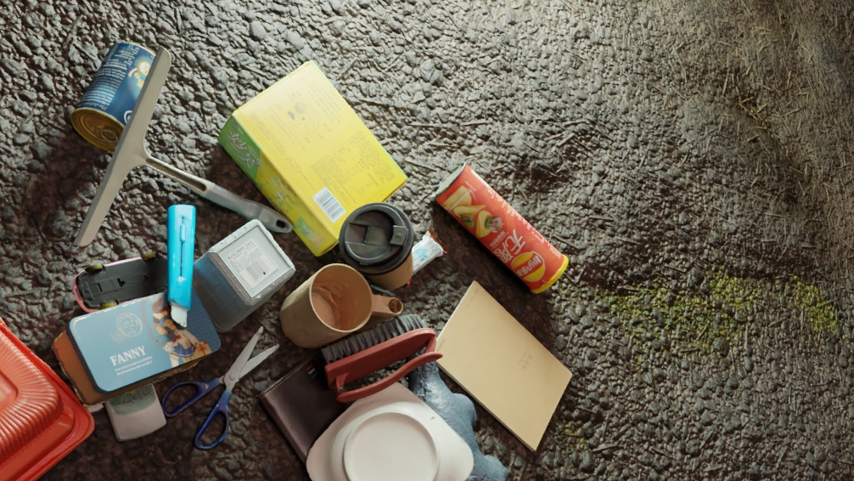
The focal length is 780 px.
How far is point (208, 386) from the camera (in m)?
0.92
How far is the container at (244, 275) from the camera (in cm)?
91.5
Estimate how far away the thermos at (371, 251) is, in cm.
99.0
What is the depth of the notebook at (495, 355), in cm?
111.4
